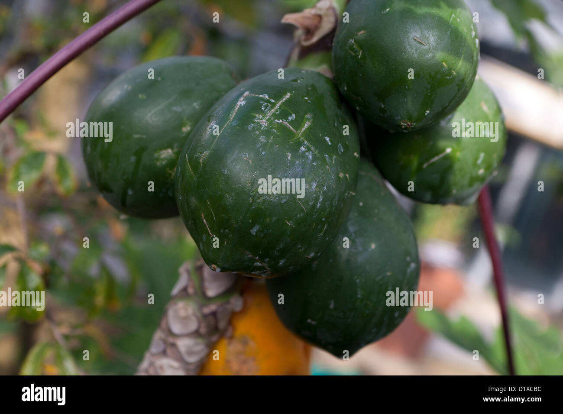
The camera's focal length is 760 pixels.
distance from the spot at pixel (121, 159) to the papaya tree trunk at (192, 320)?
12.5 cm
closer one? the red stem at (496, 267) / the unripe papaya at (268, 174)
the unripe papaya
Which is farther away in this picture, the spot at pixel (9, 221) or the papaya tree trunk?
the spot at pixel (9, 221)
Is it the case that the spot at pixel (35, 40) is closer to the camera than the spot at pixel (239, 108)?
no
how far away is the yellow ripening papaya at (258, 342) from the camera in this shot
57.3 cm
